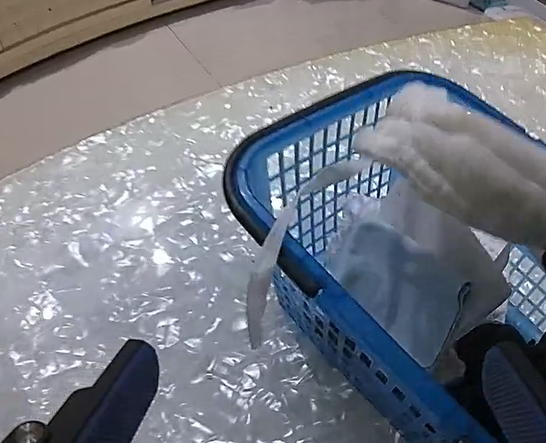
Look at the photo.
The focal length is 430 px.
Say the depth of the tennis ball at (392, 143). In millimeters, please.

not in this picture

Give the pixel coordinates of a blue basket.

(311, 299)

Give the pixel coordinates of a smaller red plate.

not in the image

